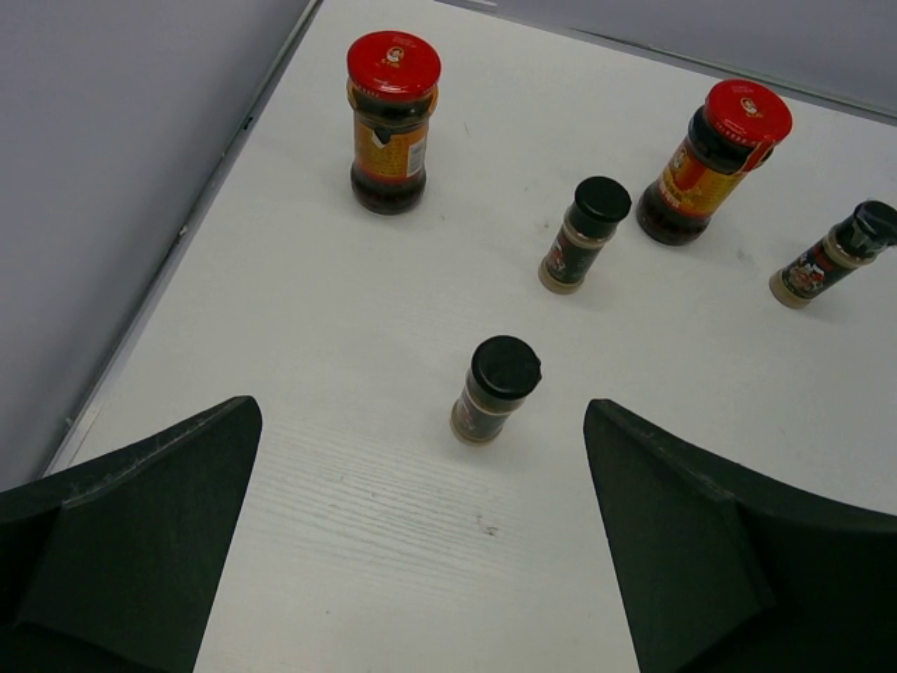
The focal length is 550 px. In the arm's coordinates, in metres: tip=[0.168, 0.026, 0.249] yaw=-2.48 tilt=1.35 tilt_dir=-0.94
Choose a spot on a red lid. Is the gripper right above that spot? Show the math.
Red lid: at (394, 63)
Going straight down, the gripper lands at: (389, 535)
Gap right in the image ≈ -0.015 m
Gap up in the image ≈ 0.292 m
Image right, in the arm's axes = (cos(yaw), sin(yaw)) = (cos(-2.48), sin(-2.48)) = (-0.789, -0.614)
Image up, in the arm's axes = (-sin(yaw), cos(yaw)) = (0.614, -0.789)
Move = gap right · image right + gap up · image up = -0.015 · (-0.789, -0.614) + 0.292 · (0.614, -0.789) = (0.191, -0.221) m
Target = tip + move = (0.168, 0.026) + (0.191, -0.221) = (0.359, -0.195) m
Distance to move = √(0.191² + (-0.221)²) = 0.292 m
Lined up (within 0.02 m)? 0.292 ≥ 0.02, so no
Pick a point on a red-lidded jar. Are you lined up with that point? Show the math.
Red-lidded jar: at (743, 119)
Going straight down, the gripper lands at: (389, 535)
Gap right in the image ≈ 0.240 m
Gap up in the image ≈ 0.274 m
Image right, in the arm's axes = (cos(yaw), sin(yaw)) = (cos(-2.48), sin(-2.48)) = (-0.789, -0.614)
Image up, in the arm's axes = (-sin(yaw), cos(yaw)) = (0.614, -0.789)
Move = gap right · image right + gap up · image up = 0.240 · (-0.789, -0.614) + 0.274 · (0.614, -0.789) = (-0.021, -0.364) m
Target = tip + move = (0.168, 0.026) + (-0.021, -0.364) = (0.147, -0.338) m
Distance to move = √((-0.021)² + (-0.364)²) = 0.365 m
Lined up (within 0.02 m)? 0.365 ≥ 0.02, so no
